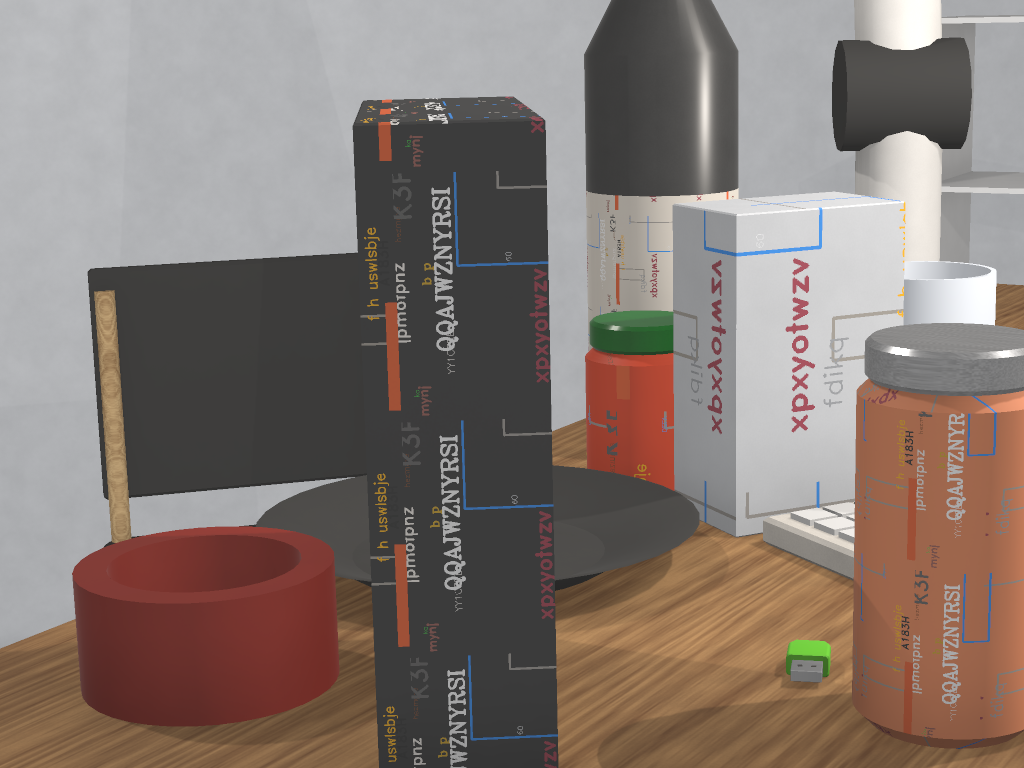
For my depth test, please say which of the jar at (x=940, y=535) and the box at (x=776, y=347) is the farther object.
box
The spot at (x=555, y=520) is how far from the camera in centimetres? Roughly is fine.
92
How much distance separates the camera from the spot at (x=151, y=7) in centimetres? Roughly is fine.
336
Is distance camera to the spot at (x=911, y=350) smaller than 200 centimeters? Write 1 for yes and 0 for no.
1
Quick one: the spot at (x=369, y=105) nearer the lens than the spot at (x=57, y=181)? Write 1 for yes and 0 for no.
1
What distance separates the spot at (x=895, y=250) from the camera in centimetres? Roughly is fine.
91
